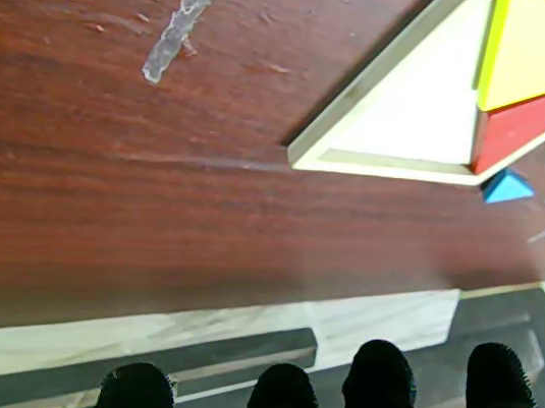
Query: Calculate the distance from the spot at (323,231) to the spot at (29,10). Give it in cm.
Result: 29.1 centimeters
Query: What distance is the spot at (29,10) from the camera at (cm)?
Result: 19.8 centimeters
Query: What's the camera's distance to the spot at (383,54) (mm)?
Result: 245 millimeters
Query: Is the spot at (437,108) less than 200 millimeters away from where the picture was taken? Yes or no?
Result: no
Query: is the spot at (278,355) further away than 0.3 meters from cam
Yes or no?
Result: yes
